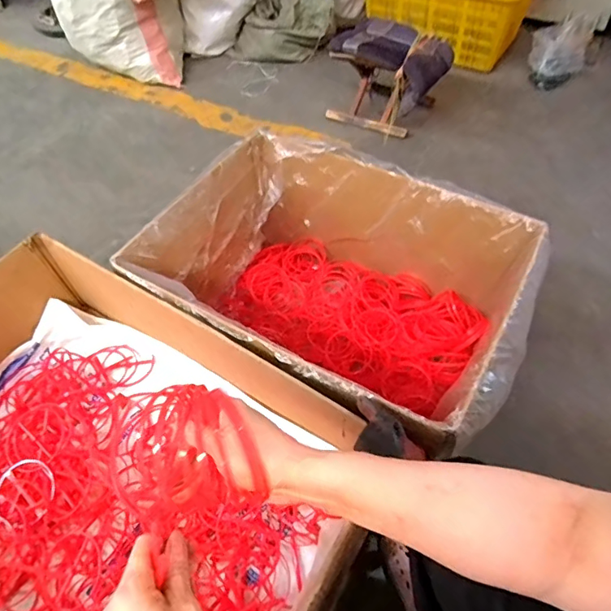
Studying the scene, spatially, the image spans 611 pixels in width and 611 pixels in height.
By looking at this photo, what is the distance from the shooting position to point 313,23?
1746 millimetres

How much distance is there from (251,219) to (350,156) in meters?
0.26

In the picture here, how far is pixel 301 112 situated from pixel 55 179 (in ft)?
2.67

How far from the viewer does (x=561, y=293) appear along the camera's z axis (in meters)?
1.10

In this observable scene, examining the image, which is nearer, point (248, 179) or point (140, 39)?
point (248, 179)

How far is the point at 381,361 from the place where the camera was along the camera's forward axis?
0.91m

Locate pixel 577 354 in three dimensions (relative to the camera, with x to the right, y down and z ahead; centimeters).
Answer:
(58.8, 10.6, 102.4)

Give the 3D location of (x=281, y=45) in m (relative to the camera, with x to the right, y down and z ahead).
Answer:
(-0.089, -0.962, 1.749)

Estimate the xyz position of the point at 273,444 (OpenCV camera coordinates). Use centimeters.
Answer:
(-2.4, 10.5, 36.0)

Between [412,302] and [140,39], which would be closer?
[412,302]

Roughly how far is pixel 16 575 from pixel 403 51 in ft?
5.17

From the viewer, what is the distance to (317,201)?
994 mm

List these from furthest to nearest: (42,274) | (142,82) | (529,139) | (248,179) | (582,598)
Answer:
(142,82) > (529,139) > (248,179) > (42,274) > (582,598)

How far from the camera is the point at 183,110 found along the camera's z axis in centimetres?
158.8

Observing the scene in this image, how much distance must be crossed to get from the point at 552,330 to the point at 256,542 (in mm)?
780

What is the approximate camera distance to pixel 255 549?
2.095ft

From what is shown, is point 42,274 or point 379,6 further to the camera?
point 379,6

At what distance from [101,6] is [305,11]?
714 mm

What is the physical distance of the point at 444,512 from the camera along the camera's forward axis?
34.3 centimetres

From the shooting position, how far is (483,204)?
2.685 feet

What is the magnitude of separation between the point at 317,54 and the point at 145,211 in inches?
38.45

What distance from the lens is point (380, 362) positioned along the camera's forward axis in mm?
913

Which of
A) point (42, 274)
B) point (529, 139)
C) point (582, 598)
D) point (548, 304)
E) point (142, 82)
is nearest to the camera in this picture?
point (582, 598)
